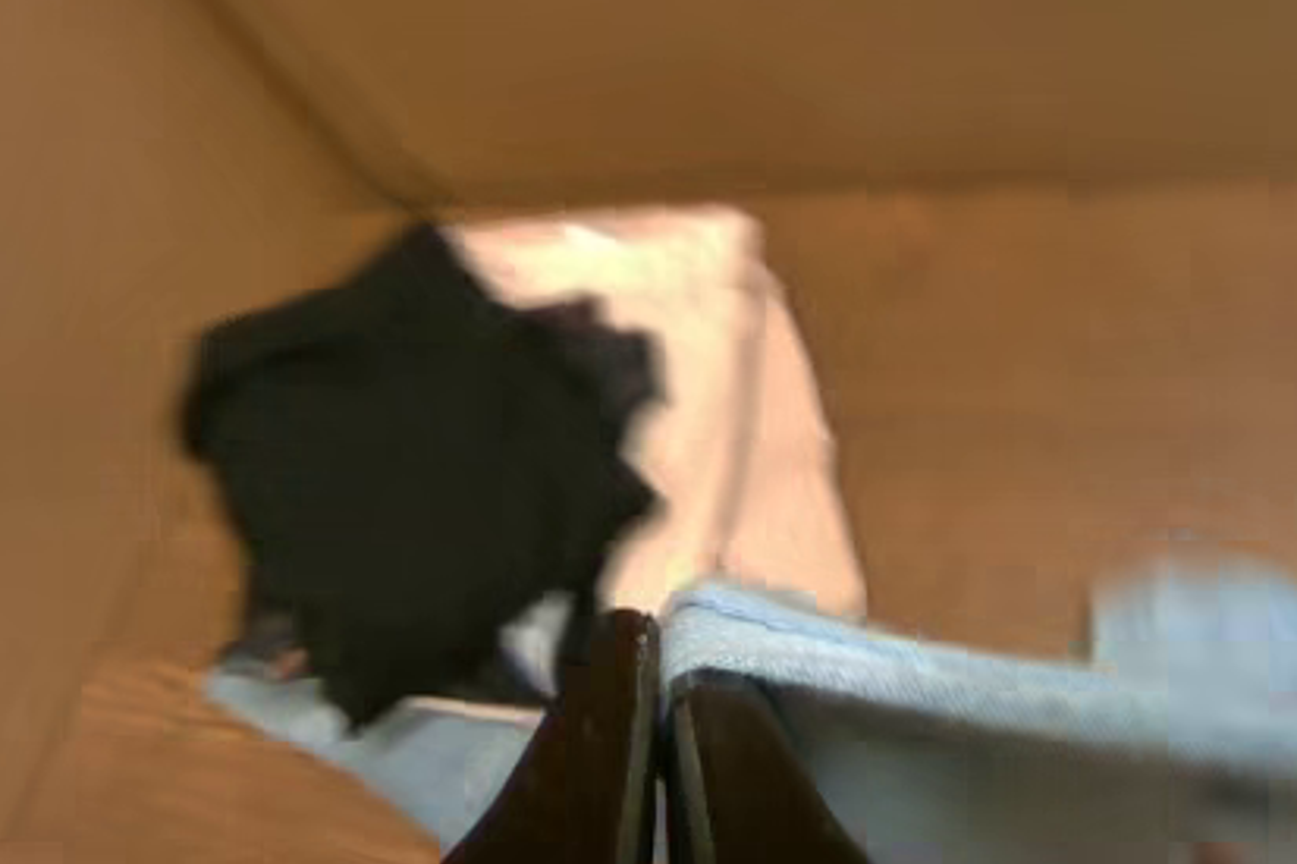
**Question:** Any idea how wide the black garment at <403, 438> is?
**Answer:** About 18.3 cm

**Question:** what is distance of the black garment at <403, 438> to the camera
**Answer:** About 49.7 cm

